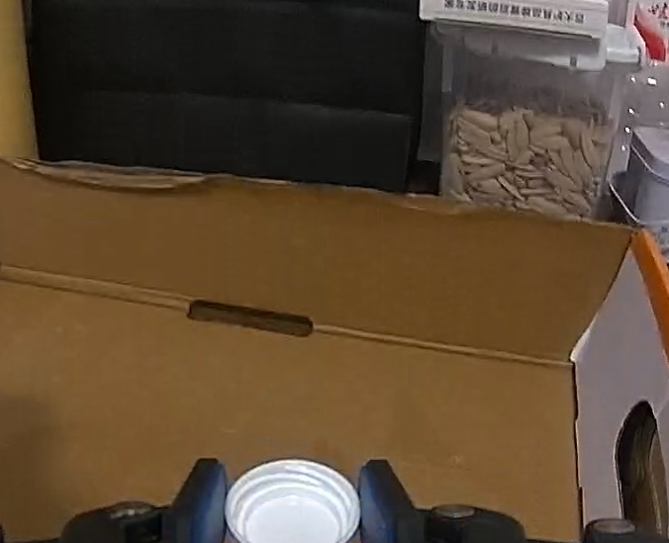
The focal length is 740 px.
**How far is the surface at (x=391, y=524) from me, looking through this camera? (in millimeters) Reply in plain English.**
Seen from the camera, the surface at (x=391, y=524) lies at a depth of 104 mm.

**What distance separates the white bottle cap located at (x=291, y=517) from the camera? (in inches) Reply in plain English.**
The distance between the lens and the white bottle cap located at (x=291, y=517) is 4.7 in.

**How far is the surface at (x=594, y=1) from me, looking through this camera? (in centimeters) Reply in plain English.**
The surface at (x=594, y=1) sits 34.3 cm from the camera.

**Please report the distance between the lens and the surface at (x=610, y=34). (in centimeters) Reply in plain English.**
The depth of the surface at (x=610, y=34) is 37.4 cm.

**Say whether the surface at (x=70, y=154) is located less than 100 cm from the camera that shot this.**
Yes.

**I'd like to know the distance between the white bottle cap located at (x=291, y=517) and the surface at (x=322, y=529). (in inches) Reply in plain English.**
The vector from the white bottle cap located at (x=291, y=517) to the surface at (x=322, y=529) has a length of 0.2 in.

